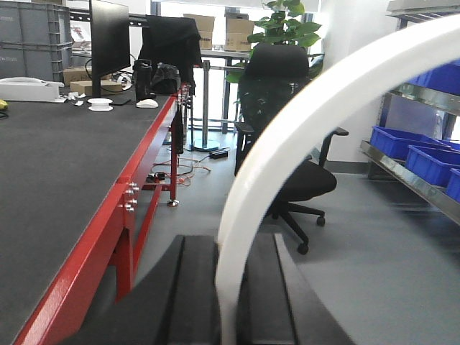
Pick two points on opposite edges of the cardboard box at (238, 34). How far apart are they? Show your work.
True span: about 25.3 cm
Endpoints: (237, 51), (240, 20)
Span in pixels = sqrt((240 - 237)^2 + (51 - 20)^2) = 31 px
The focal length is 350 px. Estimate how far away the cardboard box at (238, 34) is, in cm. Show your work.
Depth = focal length * true span / span in pixels = 350 * 25.3 / 31 = 285.6 cm
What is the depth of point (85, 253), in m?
0.625
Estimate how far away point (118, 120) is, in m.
1.443
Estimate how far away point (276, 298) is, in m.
0.080
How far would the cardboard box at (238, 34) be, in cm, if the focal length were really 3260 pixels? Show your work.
Depth = focal length * true span / span in pixels = 3260 * 25.3 / 31 = 2660.6 cm
